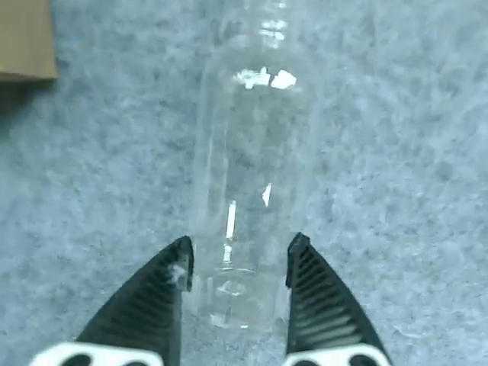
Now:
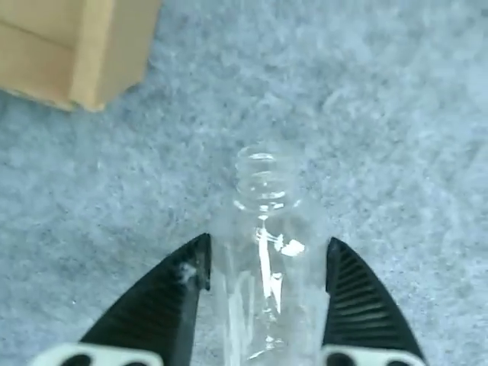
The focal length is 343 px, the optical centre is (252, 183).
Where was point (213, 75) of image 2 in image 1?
[118, 51]
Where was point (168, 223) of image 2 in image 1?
[132, 213]
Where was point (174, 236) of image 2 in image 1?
[144, 224]
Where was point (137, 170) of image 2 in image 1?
[85, 168]
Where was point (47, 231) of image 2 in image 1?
[26, 265]
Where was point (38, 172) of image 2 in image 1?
[0, 206]
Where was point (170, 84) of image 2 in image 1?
[85, 74]
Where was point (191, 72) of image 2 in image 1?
[99, 57]
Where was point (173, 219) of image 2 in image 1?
[136, 207]
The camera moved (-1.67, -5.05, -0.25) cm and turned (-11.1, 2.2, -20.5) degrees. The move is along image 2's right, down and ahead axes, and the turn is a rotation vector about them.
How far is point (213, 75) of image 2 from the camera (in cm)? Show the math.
Match in image 1: (118, 51)
Lens distortion: small
Corrected for the turn = (118, 51) rotated by (11.1, -2.2, 20.5) degrees = (161, -82)
Shift in y = -82 − 75 = -157 px
Pixels from centre = -82 − 183 = -265 px
Depth = (focal length × move down − pixels from centre × move ahead) ÷ shift = (343 × (-5.05) − (-265) × (-0.25)) ÷ (-157) = (-1732.15 − 66.25) ÷ (-157) = -1798.4 ÷ (-157) = 11.5 cm
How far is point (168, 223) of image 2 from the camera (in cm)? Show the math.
Match in image 1: (132, 213)
Lens distortion: small
Corrected for the turn = (132, 213) rotated by (11.1, -2.2, 20.5) degrees = (124, 100)
Shift in y = 100 − 223 = -123 px
Pixels from centre = 100 − 183 = -83 px
Depth = (focal length × move down − pixels from centre × move ahead) ÷ shift = (343 × (-5.05) − (-83) × (-0.25)) ÷ (-123) = (-1732.15 − 20.75) ÷ (-123) = -1752.9 ÷ (-123) = 14.3 cm
